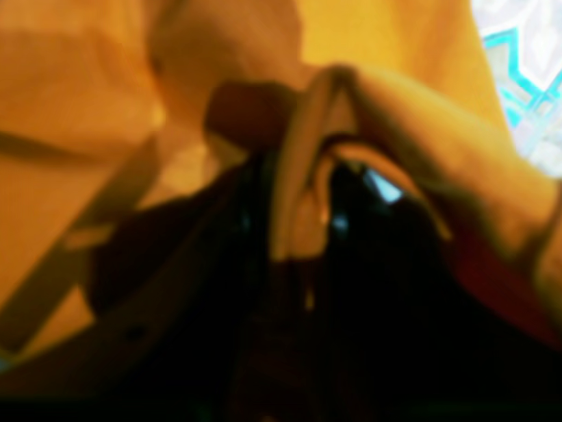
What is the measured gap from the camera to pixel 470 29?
126 mm

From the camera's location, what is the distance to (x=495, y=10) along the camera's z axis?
0.450 feet

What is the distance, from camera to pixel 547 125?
163 millimetres

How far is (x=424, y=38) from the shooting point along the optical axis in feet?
0.409

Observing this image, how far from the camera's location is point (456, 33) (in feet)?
0.410

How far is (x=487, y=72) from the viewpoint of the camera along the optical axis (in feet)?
0.438
